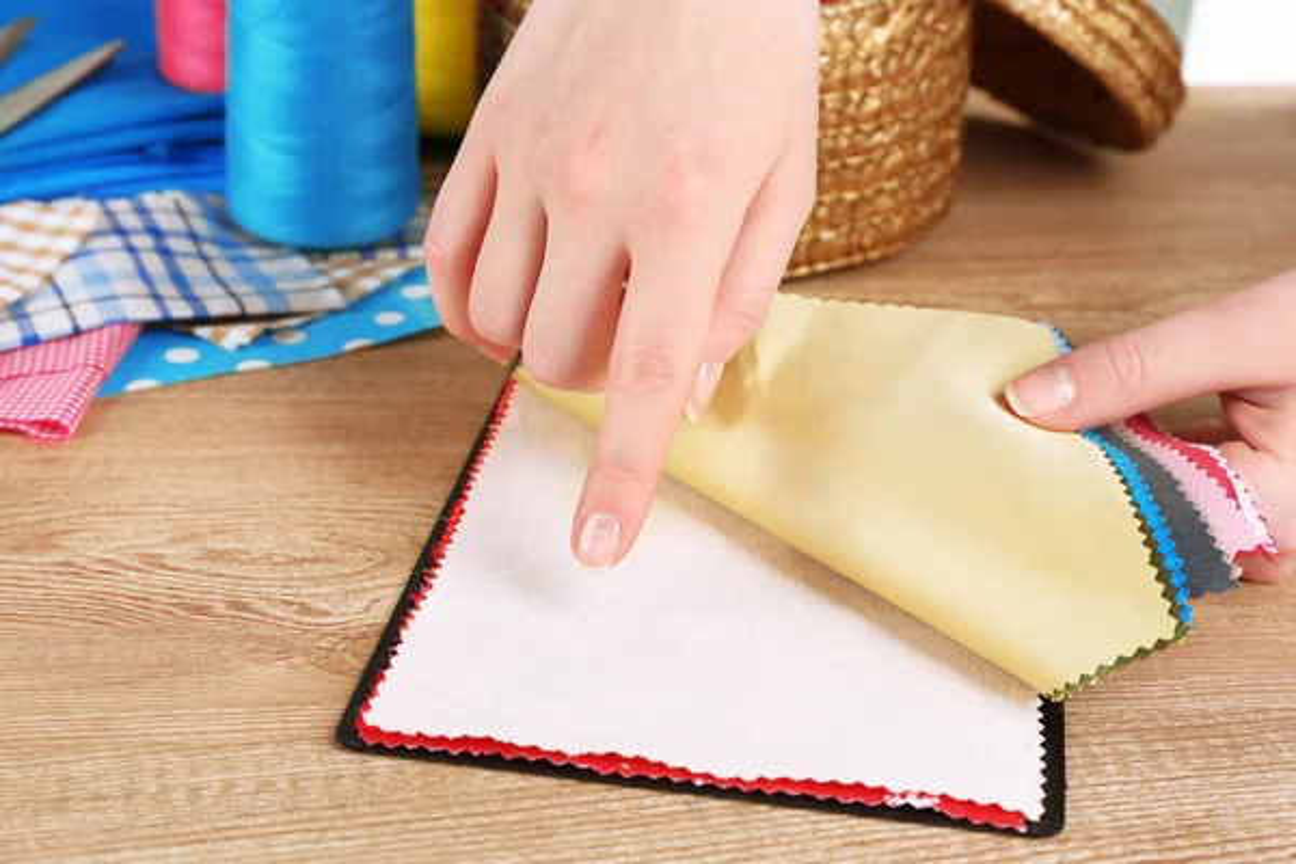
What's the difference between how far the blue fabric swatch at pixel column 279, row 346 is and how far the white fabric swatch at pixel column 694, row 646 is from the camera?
about 12.3 centimetres
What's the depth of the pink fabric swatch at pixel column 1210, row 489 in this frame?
about 53.8 centimetres
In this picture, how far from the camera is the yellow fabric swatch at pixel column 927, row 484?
about 52.7 centimetres
